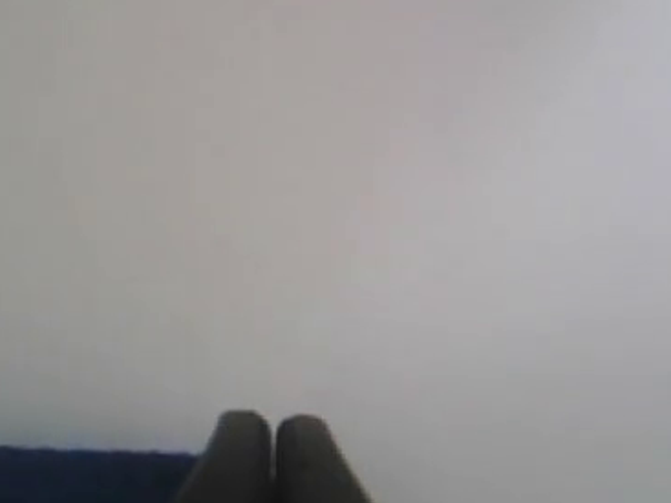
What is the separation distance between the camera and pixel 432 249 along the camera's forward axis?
0.545 ft

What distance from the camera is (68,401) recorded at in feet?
0.453

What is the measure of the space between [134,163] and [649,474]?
10.3cm

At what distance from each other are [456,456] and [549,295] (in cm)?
3.6

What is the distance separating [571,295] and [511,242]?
0.014m

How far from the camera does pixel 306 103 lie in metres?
0.172

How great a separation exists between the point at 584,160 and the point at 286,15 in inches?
2.59

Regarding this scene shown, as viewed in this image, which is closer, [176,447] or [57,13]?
[176,447]

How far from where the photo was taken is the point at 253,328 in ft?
0.495

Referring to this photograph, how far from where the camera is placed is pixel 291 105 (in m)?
0.171

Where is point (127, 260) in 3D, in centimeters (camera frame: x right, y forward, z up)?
(-3.5, 15.0, -0.2)

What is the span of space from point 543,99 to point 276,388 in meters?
0.084

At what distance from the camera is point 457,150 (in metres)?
0.177

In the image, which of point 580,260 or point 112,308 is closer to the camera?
point 112,308

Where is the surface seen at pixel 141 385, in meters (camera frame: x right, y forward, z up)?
(-0.031, 0.142, -0.021)

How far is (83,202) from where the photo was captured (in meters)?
0.152

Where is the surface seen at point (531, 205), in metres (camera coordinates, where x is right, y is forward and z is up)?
(0.037, 0.175, 0.009)

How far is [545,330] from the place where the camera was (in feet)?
0.541

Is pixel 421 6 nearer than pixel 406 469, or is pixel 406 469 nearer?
pixel 406 469

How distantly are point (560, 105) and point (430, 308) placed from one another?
0.184 feet

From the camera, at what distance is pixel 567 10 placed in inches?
7.85
